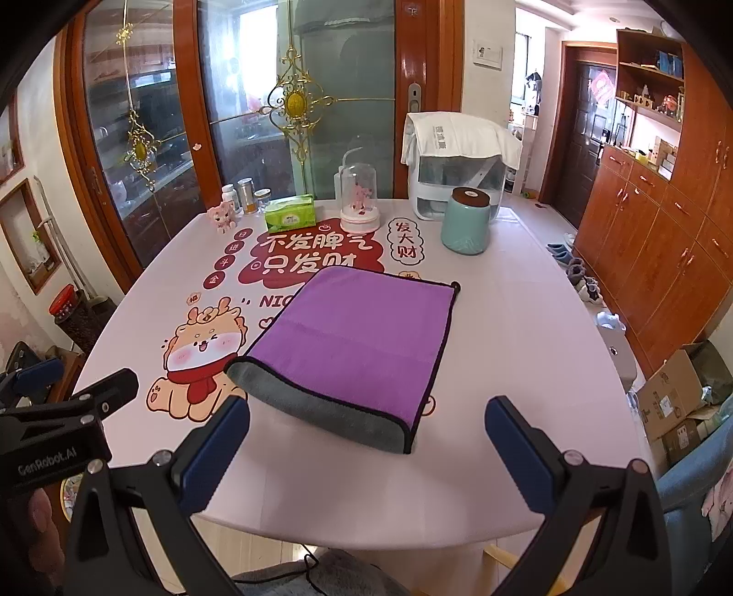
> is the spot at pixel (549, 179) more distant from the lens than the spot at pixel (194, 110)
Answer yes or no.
yes
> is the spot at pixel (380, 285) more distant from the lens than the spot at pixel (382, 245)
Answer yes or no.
no
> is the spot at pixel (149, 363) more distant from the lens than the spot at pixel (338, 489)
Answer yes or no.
yes
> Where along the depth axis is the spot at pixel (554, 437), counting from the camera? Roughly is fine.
32cm
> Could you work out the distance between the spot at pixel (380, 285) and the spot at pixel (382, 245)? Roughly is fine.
16cm
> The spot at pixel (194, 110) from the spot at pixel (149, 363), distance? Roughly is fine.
79cm
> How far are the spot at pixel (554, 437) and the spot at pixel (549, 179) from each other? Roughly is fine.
340cm
